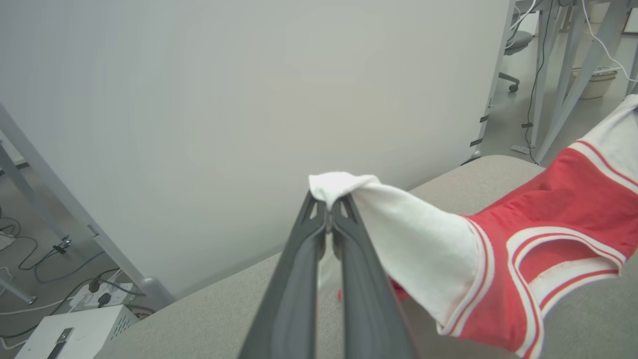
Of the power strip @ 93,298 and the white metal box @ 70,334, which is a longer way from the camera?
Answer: power strip
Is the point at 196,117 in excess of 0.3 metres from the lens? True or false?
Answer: true
